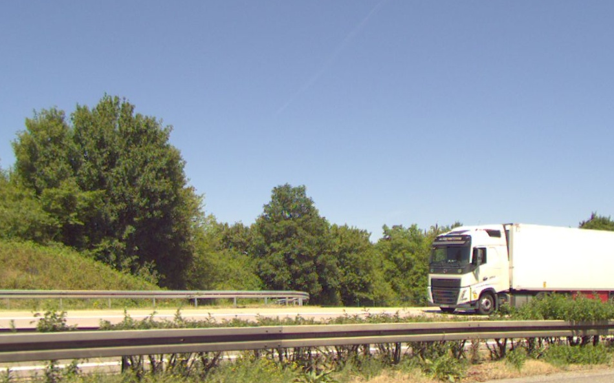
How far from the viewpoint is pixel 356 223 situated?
7794 centimetres

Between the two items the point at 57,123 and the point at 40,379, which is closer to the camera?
the point at 40,379

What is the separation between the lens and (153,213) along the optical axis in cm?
3752

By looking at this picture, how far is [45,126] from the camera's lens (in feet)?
124

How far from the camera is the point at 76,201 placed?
116 ft

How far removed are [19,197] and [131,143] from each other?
7.39 meters

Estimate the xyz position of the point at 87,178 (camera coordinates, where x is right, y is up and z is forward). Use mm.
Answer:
(-13198, 766, 37502)

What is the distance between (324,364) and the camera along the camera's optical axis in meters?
9.47

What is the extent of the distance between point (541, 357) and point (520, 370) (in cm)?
119

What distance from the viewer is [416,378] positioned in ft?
29.2

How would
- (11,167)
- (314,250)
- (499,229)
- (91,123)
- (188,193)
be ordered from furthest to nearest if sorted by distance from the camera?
1. (314,250)
2. (188,193)
3. (11,167)
4. (91,123)
5. (499,229)

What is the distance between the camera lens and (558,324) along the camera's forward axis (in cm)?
1228

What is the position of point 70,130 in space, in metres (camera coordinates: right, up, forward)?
(-14.23, 3.53, 37.86)

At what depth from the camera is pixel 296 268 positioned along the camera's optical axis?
66.9 meters

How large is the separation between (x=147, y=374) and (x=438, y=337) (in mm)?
5226

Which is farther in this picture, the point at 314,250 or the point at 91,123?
the point at 314,250

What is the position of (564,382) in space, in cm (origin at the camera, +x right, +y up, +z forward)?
(350, -252, 881)

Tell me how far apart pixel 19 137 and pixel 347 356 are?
3563cm

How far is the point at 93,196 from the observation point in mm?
35789

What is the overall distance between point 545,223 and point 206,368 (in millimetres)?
26056

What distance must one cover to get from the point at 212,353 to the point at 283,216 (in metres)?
59.2

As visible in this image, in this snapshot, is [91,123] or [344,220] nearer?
[91,123]

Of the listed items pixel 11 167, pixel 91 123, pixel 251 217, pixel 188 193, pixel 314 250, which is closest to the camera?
pixel 91 123
